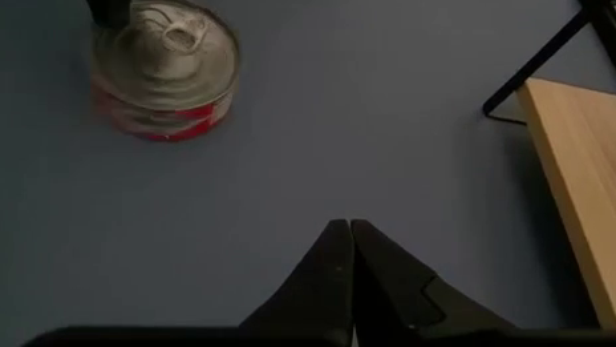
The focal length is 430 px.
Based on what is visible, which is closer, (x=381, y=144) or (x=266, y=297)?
(x=266, y=297)

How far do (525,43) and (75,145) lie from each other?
406mm

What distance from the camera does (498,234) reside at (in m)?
0.29

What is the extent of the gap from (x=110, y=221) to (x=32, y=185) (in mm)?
42

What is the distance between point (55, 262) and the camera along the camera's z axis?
199mm

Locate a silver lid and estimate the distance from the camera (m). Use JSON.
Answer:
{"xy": [166, 63], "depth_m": 0.233}

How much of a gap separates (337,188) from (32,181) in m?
0.17

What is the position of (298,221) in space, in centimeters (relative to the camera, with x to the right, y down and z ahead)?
(-0.6, 2.7, 24.9)

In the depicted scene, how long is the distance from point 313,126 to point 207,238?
10.5 centimetres

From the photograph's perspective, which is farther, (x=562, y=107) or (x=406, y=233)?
(x=562, y=107)

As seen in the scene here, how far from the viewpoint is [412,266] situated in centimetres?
7.8

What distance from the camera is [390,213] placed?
0.27 meters

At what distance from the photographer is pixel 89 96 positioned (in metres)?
0.25

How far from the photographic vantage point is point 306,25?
333 millimetres

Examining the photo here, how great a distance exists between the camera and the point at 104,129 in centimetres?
23.9

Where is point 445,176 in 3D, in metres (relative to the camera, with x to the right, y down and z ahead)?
(0.097, 0.002, 0.304)

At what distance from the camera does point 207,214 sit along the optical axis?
0.23m
